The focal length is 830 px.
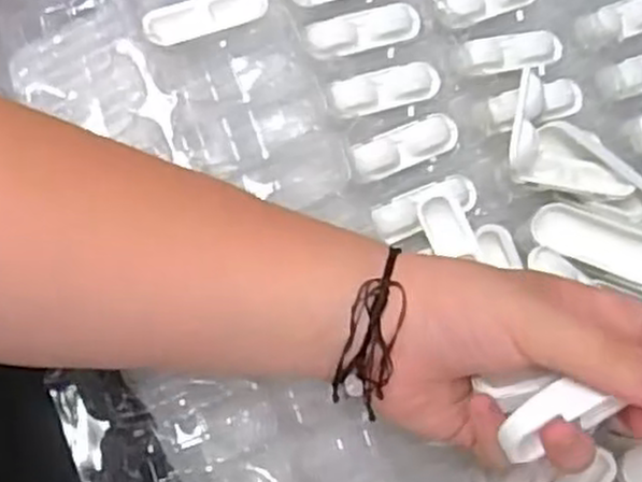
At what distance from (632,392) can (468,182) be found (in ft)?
0.53

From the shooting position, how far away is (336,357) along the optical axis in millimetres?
332

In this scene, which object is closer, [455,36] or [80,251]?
[80,251]

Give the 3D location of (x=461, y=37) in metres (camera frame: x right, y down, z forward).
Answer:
(0.073, -0.105, 0.432)

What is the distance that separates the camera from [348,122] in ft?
1.35

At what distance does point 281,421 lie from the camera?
0.39m

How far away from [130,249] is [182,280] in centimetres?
2.2

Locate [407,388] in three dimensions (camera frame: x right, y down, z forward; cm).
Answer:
(3.4, 5.9, 33.1)

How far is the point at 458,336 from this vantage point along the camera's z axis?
31.8 cm

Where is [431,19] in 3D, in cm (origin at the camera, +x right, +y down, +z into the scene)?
(5.7, -11.3, 42.9)

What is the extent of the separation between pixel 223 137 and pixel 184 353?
0.418 ft

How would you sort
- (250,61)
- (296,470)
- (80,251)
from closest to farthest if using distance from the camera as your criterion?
(80,251) → (296,470) → (250,61)

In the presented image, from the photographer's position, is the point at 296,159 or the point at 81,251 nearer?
the point at 81,251

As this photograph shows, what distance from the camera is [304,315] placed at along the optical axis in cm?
31.7

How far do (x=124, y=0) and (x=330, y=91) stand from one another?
114 mm

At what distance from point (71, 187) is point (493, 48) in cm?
23.6

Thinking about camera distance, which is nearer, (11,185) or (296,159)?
(11,185)

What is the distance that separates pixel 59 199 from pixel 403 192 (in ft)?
0.59

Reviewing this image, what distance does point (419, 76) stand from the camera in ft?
1.40

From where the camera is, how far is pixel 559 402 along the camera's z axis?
307mm

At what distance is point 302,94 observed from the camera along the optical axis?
0.41 metres

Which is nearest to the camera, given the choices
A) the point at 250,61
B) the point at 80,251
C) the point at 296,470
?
the point at 80,251

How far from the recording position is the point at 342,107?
416mm
